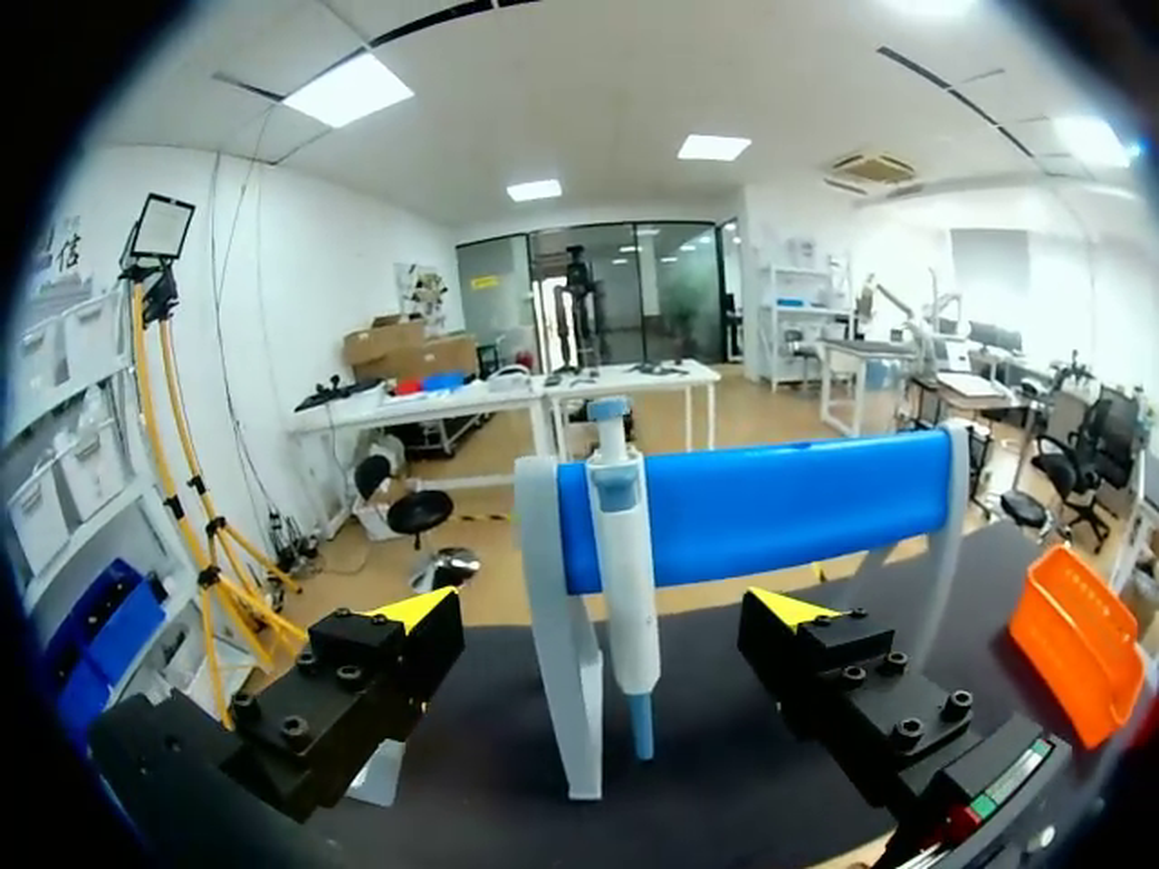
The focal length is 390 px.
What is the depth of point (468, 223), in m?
4.811
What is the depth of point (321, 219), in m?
2.028
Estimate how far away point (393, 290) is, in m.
3.344
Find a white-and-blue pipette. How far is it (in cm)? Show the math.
Pixel: (629, 580)
Endpoints: (601, 581), (653, 576)
Size in the image = sqrt((653 - 601)^2 + (581 - 576)^2) = 52 px
True size: about 2.3 cm
Depth = focal length * true size / size in the image = 390 * 2.3 / 52 = 17.2 cm
